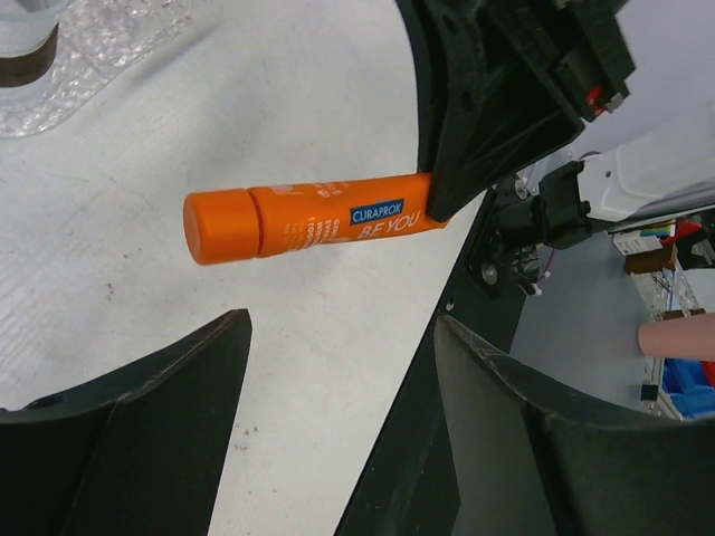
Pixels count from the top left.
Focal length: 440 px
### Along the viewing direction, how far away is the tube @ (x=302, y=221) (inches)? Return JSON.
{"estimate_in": 6.9}

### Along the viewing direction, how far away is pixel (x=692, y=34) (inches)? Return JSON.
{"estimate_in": 23.5}

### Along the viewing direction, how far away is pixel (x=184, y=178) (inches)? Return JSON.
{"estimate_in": 13.7}

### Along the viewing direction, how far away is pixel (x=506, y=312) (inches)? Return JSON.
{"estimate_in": 22.8}

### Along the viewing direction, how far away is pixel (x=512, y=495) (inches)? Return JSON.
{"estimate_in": 3.0}

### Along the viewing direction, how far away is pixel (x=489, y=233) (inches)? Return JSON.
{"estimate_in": 22.5}

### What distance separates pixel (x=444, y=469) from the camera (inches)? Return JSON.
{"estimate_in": 18.1}

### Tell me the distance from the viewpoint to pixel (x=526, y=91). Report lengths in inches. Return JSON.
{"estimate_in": 7.2}

